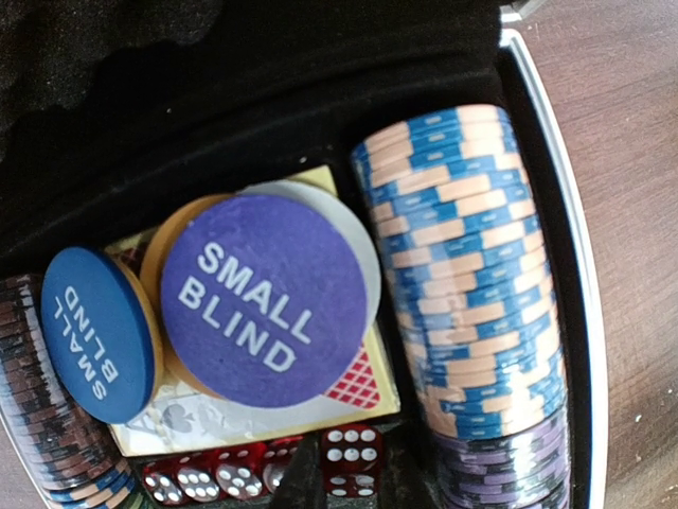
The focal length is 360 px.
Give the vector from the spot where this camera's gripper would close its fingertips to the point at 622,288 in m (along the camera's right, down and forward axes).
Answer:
(0.103, -0.044, 0.014)

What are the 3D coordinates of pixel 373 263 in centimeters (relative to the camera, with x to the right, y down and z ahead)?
(0.6, 0.0, 7.7)

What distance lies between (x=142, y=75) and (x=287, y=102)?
35 millimetres

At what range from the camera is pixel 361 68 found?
68mm

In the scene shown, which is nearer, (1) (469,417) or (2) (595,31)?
(1) (469,417)

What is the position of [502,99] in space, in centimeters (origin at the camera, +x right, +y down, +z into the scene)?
(3.8, -4.1, 7.6)

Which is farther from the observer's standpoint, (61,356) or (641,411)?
(641,411)

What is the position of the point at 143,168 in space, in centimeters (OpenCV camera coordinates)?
(-4.6, -2.2, 7.0)

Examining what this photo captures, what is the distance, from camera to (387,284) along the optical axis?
0.082 m

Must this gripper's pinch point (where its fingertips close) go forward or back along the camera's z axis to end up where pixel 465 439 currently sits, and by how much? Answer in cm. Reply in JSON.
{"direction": "back", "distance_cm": 2.2}

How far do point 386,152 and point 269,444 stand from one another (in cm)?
9.0

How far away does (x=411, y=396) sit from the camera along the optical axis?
8.9 cm

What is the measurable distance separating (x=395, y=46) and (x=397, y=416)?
91 millimetres

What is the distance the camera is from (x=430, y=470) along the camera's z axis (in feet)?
0.303

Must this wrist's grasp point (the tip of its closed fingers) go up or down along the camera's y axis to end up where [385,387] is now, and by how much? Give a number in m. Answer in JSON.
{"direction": "up", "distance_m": 0.022}

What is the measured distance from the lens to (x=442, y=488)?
0.084 metres

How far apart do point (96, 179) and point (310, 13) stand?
0.206ft

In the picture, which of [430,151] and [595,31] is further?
[595,31]

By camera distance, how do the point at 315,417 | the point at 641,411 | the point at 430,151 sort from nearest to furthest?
the point at 430,151 → the point at 315,417 → the point at 641,411

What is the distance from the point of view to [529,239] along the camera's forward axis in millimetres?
65

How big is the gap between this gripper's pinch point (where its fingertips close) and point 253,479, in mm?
33

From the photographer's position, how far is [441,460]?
79mm

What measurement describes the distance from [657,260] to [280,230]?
14.2cm

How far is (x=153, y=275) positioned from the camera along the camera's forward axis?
3.03 inches

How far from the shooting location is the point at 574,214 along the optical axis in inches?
2.92

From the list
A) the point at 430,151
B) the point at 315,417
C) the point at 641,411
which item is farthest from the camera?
the point at 641,411

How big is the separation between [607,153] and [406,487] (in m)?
0.128
